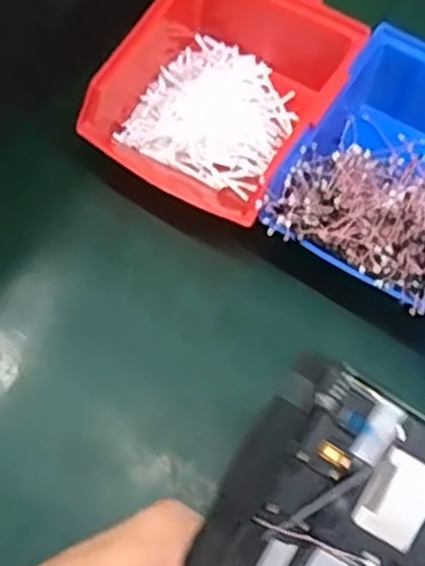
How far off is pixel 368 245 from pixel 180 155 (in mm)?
127

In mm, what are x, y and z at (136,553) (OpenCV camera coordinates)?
(-28, 101, 272)

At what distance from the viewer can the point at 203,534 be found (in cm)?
27.9

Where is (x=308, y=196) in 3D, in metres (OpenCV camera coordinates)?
(0.051, -0.046, 0.406)

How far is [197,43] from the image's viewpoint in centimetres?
49.6

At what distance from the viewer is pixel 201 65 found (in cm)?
48.2

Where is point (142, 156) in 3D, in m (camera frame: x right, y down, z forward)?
(-0.044, -0.079, 0.464)

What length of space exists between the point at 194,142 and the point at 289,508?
253 mm

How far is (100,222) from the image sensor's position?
1.471ft

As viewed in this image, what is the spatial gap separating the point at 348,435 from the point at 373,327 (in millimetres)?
176

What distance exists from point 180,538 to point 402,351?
0.679 feet

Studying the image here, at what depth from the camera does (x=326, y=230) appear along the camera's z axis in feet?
1.327

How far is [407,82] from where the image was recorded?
452 mm

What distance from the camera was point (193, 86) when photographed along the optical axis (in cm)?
47.3

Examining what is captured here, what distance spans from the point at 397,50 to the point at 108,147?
17.5cm

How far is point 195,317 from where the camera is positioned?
1.398ft

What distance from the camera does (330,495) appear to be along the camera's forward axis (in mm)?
270

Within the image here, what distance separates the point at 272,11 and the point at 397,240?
18.0cm
